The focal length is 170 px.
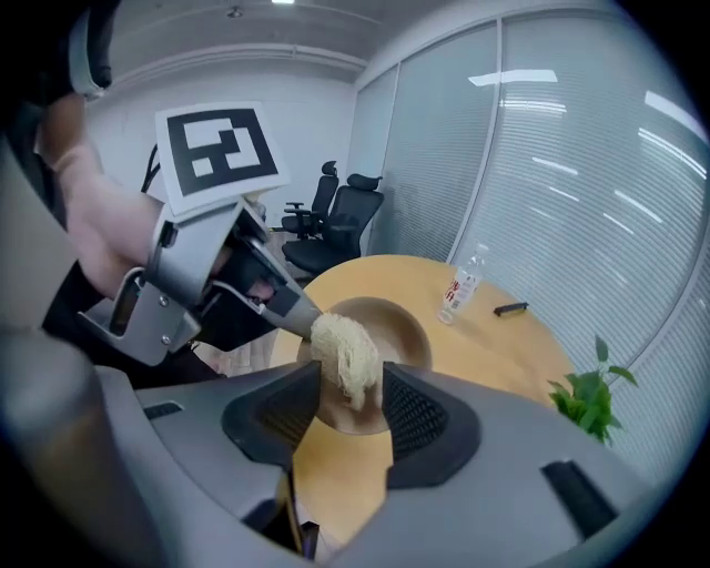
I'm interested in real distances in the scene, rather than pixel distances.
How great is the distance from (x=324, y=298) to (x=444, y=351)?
0.335 metres

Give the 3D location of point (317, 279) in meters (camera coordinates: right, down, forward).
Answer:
(-0.113, -0.008, 0.523)

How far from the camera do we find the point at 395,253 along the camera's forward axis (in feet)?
5.483

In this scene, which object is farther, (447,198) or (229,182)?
(447,198)

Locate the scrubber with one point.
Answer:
(350, 353)

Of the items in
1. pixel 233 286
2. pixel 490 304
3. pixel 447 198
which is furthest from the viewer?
pixel 447 198

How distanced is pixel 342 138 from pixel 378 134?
114.5 centimetres

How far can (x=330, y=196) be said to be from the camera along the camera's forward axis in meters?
2.055

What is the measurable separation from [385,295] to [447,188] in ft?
3.300

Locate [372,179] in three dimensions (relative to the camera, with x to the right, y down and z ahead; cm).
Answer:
(17.6, -96.6, 142.7)

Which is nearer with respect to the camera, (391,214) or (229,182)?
(229,182)

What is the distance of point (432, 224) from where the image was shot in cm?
117.7

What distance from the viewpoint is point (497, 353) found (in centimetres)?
35.5

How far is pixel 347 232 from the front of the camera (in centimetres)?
118.8

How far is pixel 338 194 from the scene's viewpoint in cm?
169.1

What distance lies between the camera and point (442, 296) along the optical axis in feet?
1.773

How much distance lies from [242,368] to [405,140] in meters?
2.326

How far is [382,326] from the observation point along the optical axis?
0.476 ft
